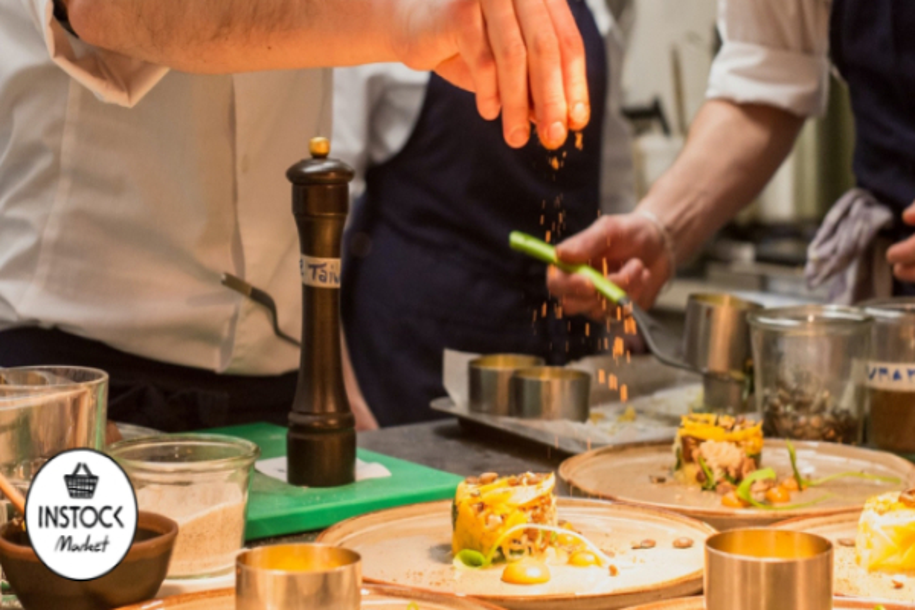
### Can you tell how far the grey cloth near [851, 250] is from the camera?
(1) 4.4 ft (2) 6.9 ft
(2)

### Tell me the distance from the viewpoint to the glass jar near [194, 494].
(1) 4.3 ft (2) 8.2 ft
(1)

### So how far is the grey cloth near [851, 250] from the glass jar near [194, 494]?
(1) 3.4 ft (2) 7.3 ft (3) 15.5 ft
(1)

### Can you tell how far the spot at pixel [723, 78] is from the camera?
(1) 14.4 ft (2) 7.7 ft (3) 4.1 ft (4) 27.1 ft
(2)

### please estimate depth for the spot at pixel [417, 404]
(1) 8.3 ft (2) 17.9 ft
(1)

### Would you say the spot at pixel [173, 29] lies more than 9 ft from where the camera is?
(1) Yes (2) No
(2)

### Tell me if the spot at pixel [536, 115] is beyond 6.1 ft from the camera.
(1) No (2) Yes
(1)

